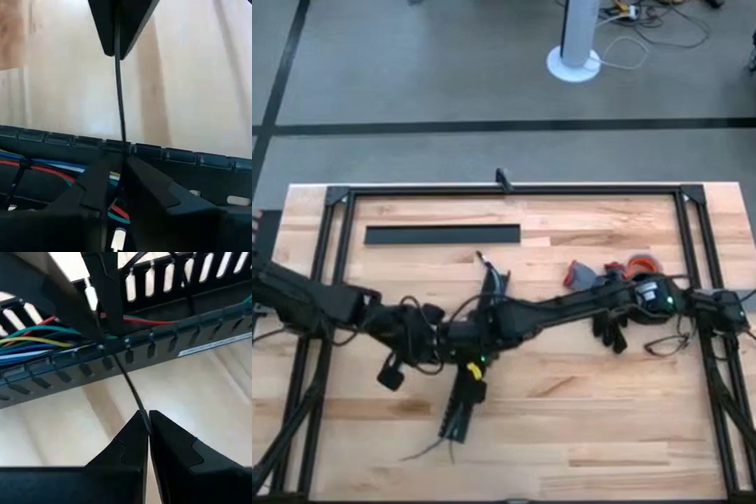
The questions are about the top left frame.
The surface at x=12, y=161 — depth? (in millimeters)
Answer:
Roughly 143 millimeters
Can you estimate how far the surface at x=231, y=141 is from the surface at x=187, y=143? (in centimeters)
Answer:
Roughly 2.5 centimeters
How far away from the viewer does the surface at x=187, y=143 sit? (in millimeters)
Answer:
Roughly 145 millimeters
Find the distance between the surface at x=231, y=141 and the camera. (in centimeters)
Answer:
Roughly 14.3 centimeters
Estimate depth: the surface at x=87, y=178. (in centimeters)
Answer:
Roughly 7.5 centimeters
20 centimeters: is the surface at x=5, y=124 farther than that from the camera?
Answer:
No
